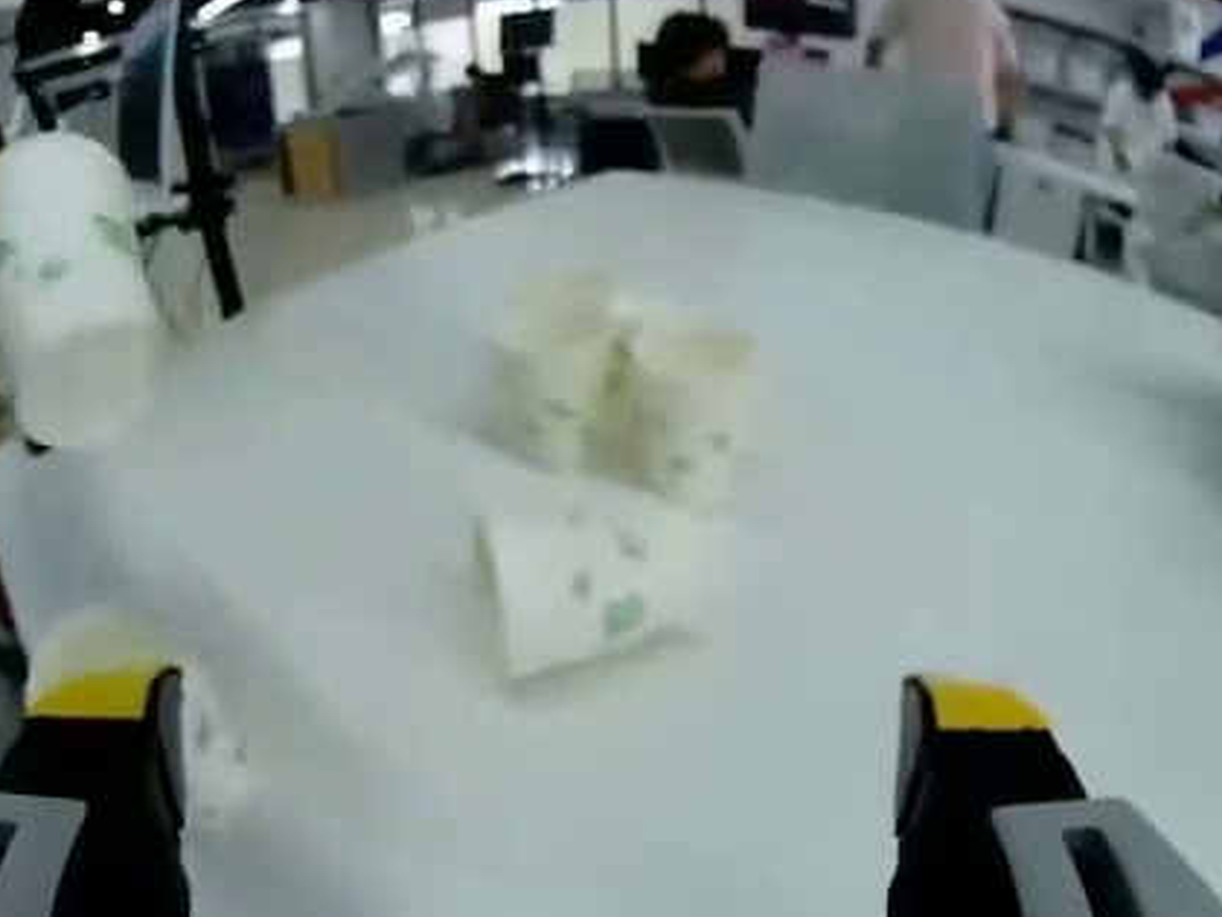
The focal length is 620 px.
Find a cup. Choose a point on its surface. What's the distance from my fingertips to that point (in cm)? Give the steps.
Where the fingertips would meet: at (582, 660), depth ≈ 12.8 cm
Cup: at (688, 371), depth ≈ 30.8 cm
Forward = object depth - fingertip depth = 30.8 - 12.8 = 18.0 cm
Right of the fingertips ≈ 6.9 cm
Down from the fingertips ≈ -7.4 cm
Distance = sqrt(forward^2 + right^2 + down^2) = sqrt(18.0^2 + 6.9^2 + (-7.4)^2) = 20.6 cm
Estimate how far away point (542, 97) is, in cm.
475.8
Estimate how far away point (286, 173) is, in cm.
483.3
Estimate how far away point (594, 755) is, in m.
0.213
